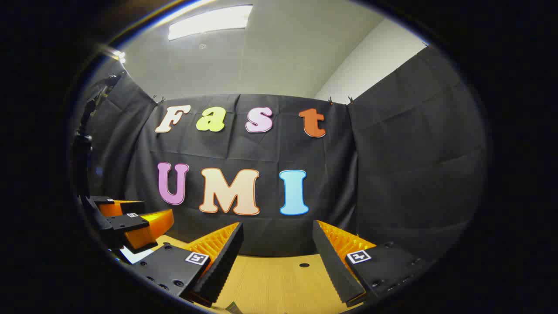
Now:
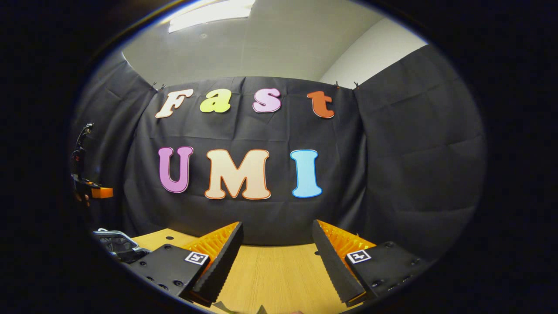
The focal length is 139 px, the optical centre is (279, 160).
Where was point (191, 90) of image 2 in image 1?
[188, 107]
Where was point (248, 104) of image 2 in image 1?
[241, 124]
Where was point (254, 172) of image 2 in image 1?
[245, 190]
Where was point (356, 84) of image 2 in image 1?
[351, 99]
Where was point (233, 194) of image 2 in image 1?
[225, 209]
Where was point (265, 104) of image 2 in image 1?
[257, 124]
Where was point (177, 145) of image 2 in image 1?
[174, 161]
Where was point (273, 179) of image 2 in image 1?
[262, 197]
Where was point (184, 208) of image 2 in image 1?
[181, 220]
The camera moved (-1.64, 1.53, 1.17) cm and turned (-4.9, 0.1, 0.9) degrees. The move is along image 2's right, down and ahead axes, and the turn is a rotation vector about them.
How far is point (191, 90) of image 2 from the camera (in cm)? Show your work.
Same point in image 1: (188, 107)
Lens distortion: too large to triangulate
Estimated depth ≈ 21.5 cm
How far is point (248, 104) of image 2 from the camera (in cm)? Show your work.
Same point in image 1: (241, 124)
Lens distortion: too large to triangulate
Estimated depth ≈ 21.8 cm
